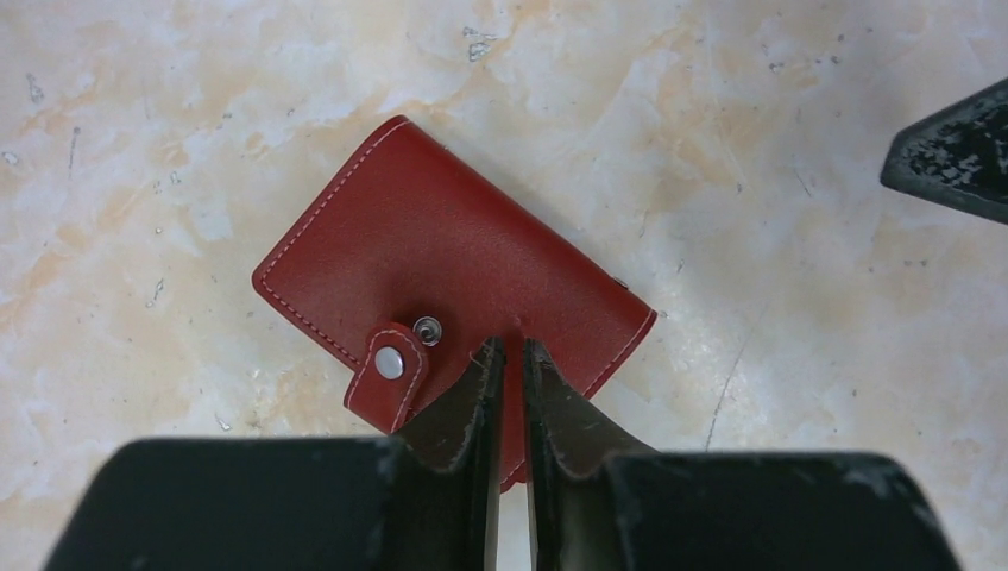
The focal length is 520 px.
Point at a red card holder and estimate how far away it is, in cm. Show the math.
Pixel: (410, 246)
Edge pixels: (358, 413), (525, 212)
Span in the image = √((525 − 358)² + (413 − 212)²) = 261 px
Actual span ≈ 8.1 cm
Distance = focal length × actual span ÷ span in the image = 520 × 8.1 ÷ 261 = 16.1 cm
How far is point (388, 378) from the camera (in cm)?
15.0
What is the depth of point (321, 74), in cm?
17.6
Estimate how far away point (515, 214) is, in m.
0.161
